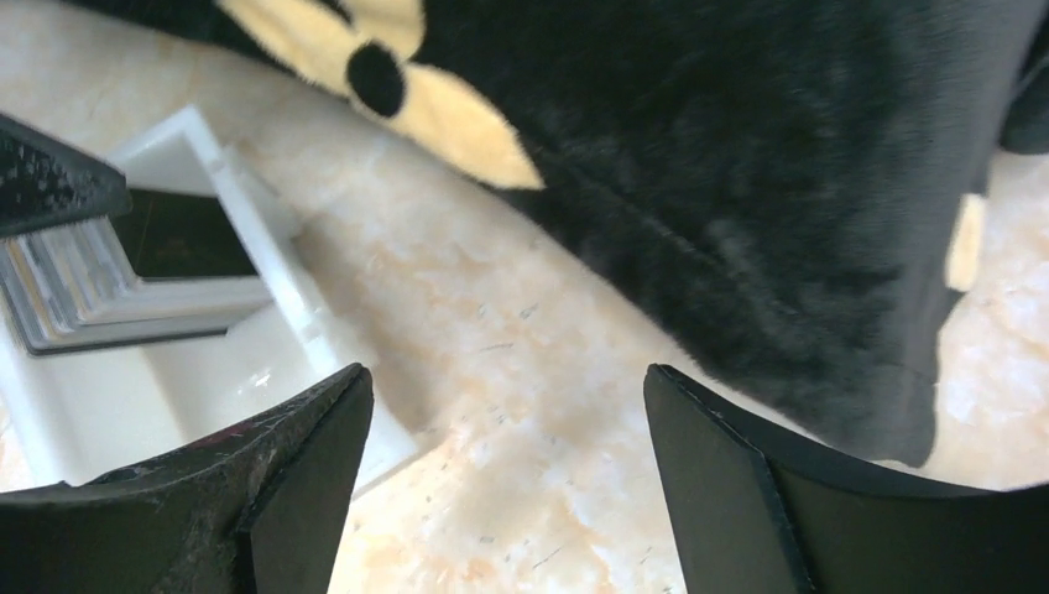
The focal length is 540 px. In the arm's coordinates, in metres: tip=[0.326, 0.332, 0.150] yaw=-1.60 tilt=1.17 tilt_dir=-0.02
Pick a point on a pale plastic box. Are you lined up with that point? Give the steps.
Pale plastic box: pixel (107, 407)
Where the gripper would land, going straight down: (522, 416)
Gap right in the picture: about -0.196 m
Gap up in the picture: about 0.001 m
Picture right, in the arm's axes = (cos(yaw), sin(yaw)) = (cos(-1.60), sin(-1.60)) = (-0.029, -1.000)
Picture up, in the arm's axes = (-sin(yaw), cos(yaw)) = (1.000, -0.029)
Move = gap right * picture right + gap up * picture up = -0.196 * (-0.029, -1.000) + 0.001 * (1.000, -0.029) = (0.007, 0.196) m
New position = tip + move = (0.326, 0.332) + (0.007, 0.196) = (0.333, 0.528) m
Distance to move = sqrt(0.007^2 + 0.196^2) = 0.196 m
Lined up (within 0.02 m)? 0.196 >= 0.02, so no
